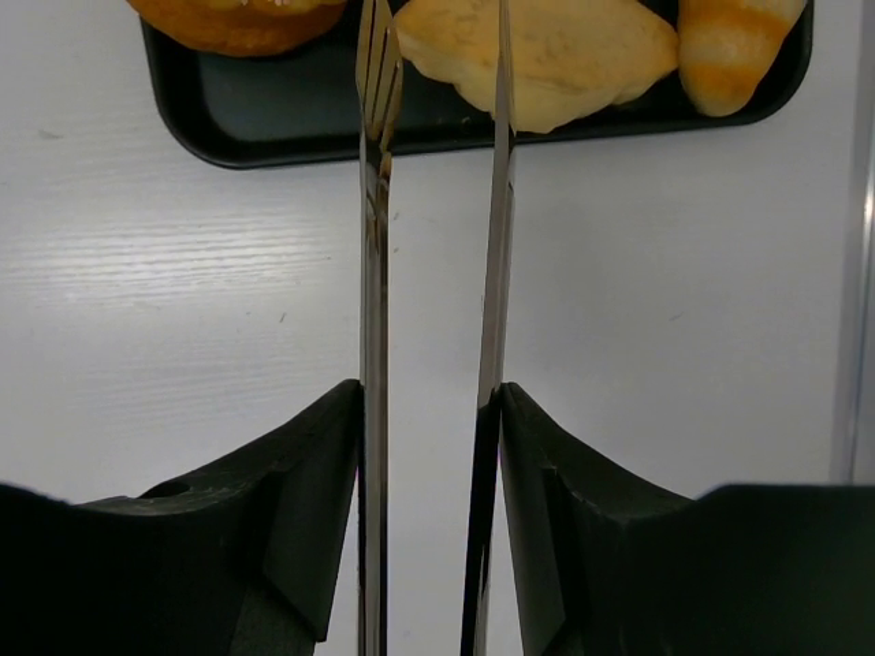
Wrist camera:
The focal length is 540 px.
**Exercise: find the lateral displacement from the fingertips to the tray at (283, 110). Use metres.**
left 0.084

**From the jaws, how far left or right is the bread at (730, 37)? Use metres.**
right 0.143

**Suppose you drive the end effector forward by 0.09 meters. Would you still come up short of the bread at (730, 37)? Answer yes or no.**
yes

**tcp to the tray along the approach axis, how far
Use metres. Number only.**
0.189

